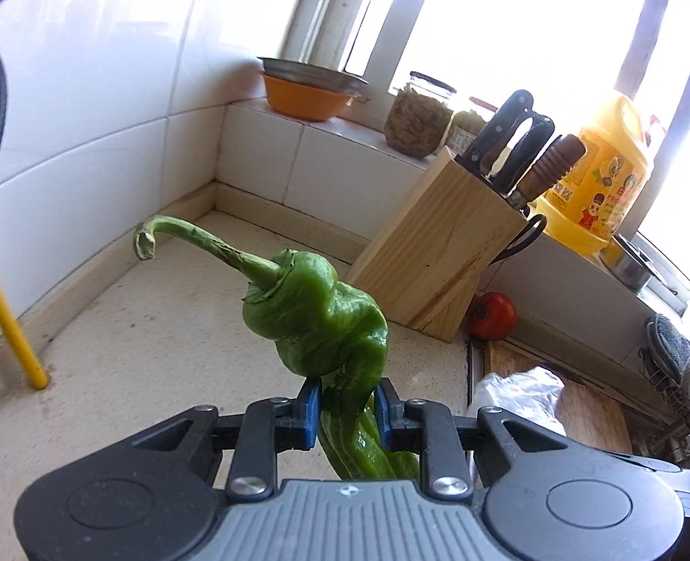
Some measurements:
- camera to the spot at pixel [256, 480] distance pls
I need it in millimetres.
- About 60 millimetres from the camera.
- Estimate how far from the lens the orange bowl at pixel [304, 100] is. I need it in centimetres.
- Roughly 41.6 centimetres.
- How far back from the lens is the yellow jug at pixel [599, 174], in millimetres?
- The depth is 335 millimetres.
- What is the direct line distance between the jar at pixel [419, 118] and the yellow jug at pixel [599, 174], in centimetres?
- It's about 24.7 centimetres.
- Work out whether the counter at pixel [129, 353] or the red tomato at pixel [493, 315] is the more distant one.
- I think the red tomato.
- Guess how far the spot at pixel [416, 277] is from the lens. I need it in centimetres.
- Around 39.0 centimetres.
